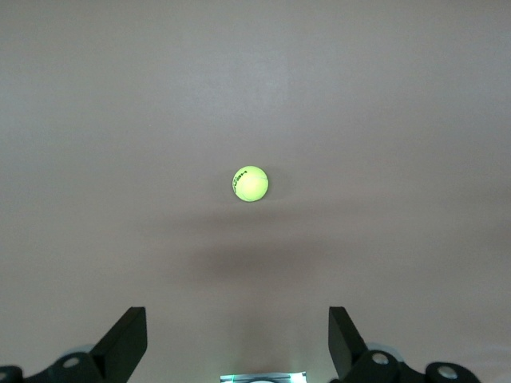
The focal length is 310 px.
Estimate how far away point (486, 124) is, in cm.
57.6
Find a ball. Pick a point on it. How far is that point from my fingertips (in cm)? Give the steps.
Where the fingertips would meet: pixel (238, 311), depth ≈ 16.4 cm
Ball: pixel (251, 179), depth ≈ 55.1 cm
Forward = object depth − fingertip depth = 55.1 − 16.4 = 38.7 cm
Right of the fingertips ≈ -0.2 cm
Down from the fingertips ≈ -8.9 cm
Straight-line distance = √(forward² + right² + down²) = √(38.7² + (-0.2)² + (-8.9)²) = 39.7 cm
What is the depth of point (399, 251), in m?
0.627
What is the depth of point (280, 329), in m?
0.663
